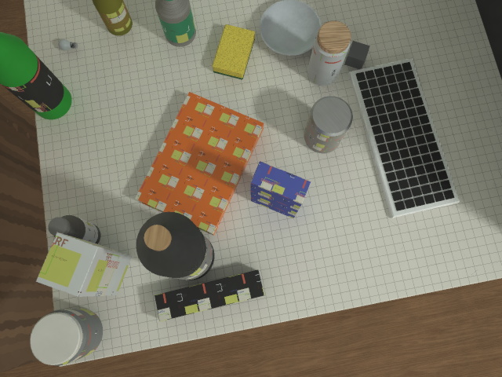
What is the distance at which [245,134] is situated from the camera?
2.870 ft

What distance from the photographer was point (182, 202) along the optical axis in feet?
2.780

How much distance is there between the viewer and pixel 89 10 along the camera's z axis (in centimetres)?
96.8

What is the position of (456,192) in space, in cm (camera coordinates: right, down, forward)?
(38.3, 0.8, 86.7)

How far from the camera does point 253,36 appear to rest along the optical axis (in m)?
0.924

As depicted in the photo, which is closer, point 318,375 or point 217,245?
point 217,245

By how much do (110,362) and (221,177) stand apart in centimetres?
111.1

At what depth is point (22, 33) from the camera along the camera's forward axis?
1.929m

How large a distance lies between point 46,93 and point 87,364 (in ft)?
3.814

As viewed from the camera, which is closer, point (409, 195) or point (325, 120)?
point (325, 120)

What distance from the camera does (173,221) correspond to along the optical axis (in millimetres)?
607

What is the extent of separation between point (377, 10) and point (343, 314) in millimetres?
1095

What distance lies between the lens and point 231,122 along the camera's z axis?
88.0 centimetres

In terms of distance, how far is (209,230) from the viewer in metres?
0.836

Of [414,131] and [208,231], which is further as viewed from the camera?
[414,131]

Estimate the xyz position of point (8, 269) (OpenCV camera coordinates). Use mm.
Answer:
(-647, 216, 1237)

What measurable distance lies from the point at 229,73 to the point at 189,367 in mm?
1139
